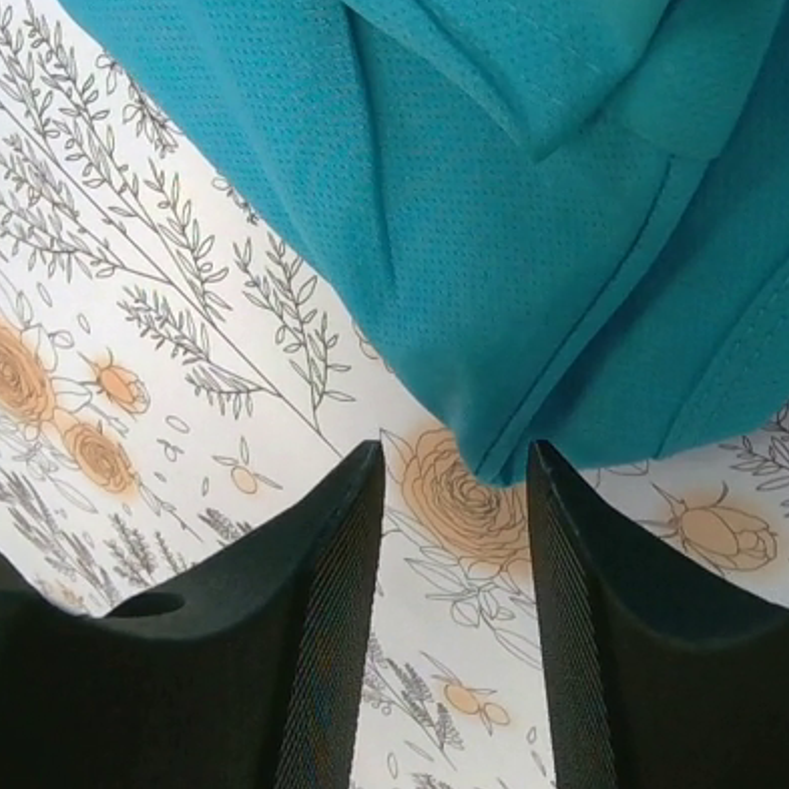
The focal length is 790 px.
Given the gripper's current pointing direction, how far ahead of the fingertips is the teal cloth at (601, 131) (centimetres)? 2 cm
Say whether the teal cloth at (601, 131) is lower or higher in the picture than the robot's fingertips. higher
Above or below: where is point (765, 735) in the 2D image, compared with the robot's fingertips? below
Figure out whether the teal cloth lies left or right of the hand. right
